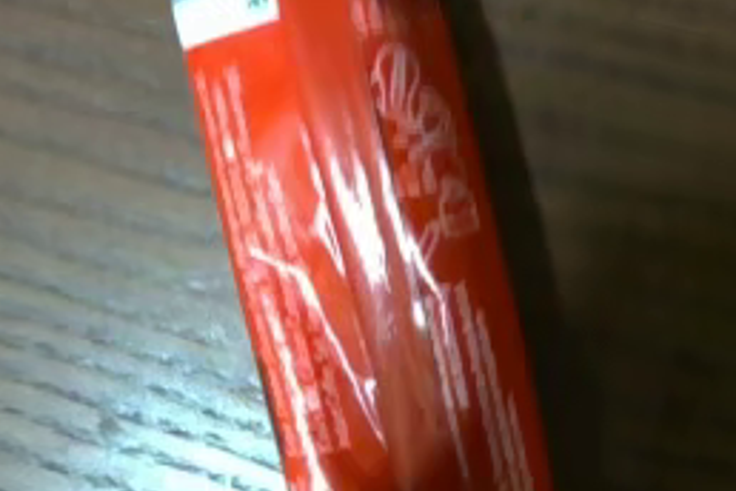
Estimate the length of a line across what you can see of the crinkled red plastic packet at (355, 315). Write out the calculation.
Actual size ≈ 2.6 cm
Edges: (251, 335), (509, 287)
Apparent size = √((509 - 251)² + (335 - 287)²) = 262 px
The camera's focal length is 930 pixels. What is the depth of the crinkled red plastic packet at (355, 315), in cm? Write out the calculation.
Distance = focal length × actual size / apparent size = 930 × 2.6 / 262 = 9.2 cm
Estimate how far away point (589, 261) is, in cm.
10.0
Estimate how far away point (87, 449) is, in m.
0.112
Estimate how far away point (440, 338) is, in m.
0.091
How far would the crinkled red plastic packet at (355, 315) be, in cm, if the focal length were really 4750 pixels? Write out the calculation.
Distance = focal length × actual size / apparent size = 4750 × 2.6 / 262 = 47.1 cm
